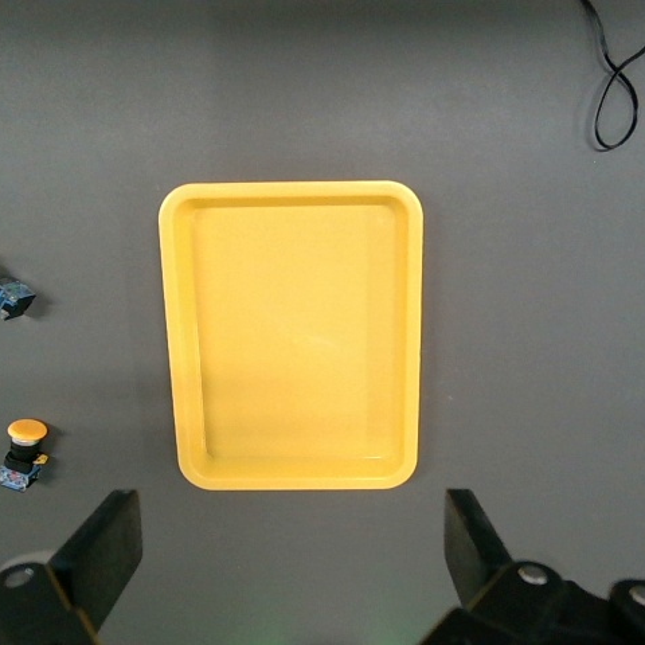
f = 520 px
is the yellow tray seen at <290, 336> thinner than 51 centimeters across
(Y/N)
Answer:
Y
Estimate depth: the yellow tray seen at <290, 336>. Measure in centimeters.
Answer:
57.5 centimeters, roughly.
